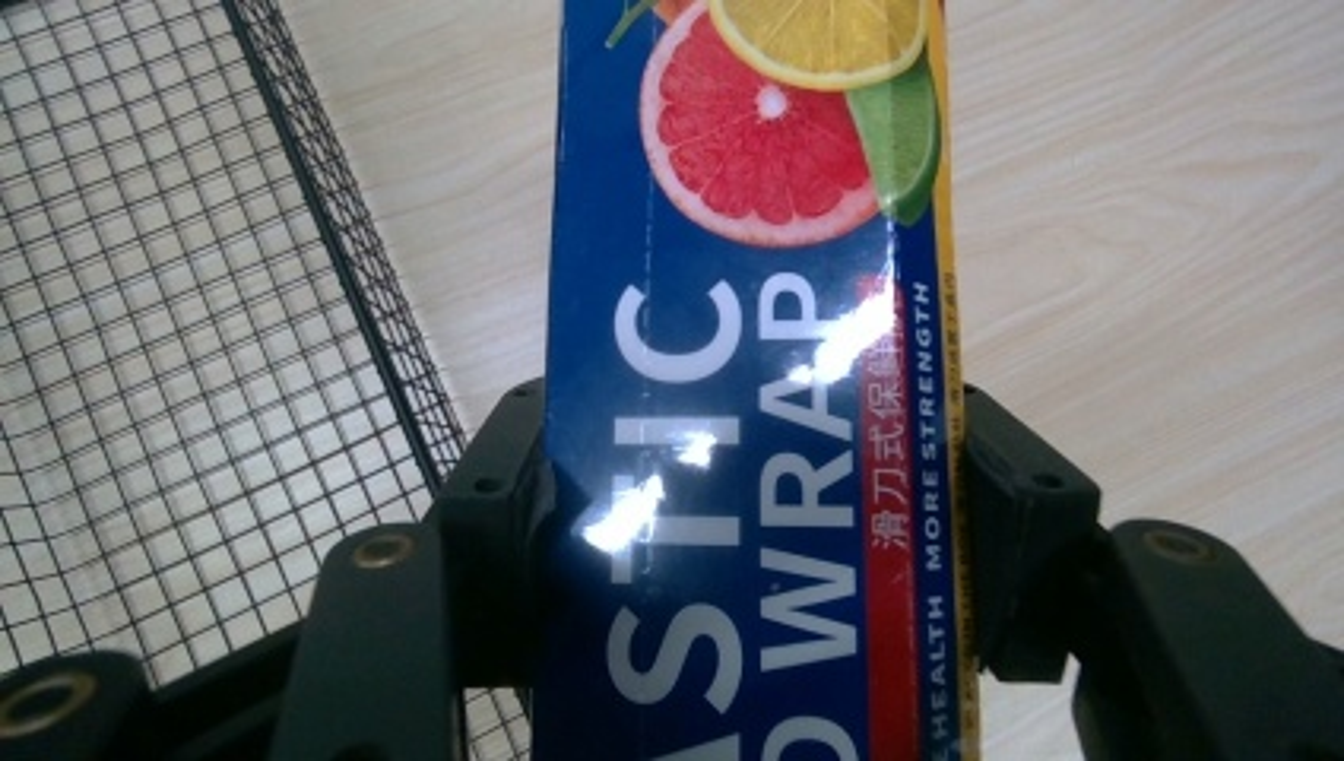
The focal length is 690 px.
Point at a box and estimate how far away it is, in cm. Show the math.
Location: (759, 629)
Edge pixels: (549, 380), (958, 380)
Size in pixels = 958 − 549 = 409 px
Physical size ≈ 4.2 cm
Depth = focal length × physical size / size in pixels = 690 × 4.2 / 409 = 7.1 cm
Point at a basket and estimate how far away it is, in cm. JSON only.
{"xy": [229, 426], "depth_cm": 24.7}
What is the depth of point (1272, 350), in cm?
28.7
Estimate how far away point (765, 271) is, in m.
0.071
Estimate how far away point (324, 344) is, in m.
0.254
